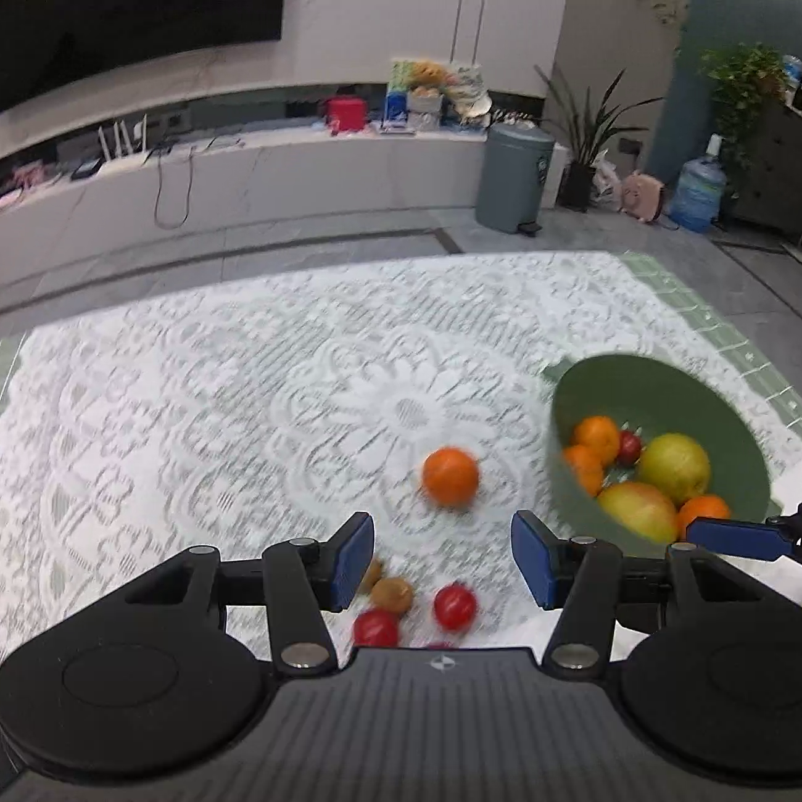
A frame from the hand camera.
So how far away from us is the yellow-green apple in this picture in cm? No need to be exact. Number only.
33
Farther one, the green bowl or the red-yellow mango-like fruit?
green bowl
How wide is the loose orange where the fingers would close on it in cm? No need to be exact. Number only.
4
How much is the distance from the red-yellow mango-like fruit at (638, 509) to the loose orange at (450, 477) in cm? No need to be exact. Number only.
14
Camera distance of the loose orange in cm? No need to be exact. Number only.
33
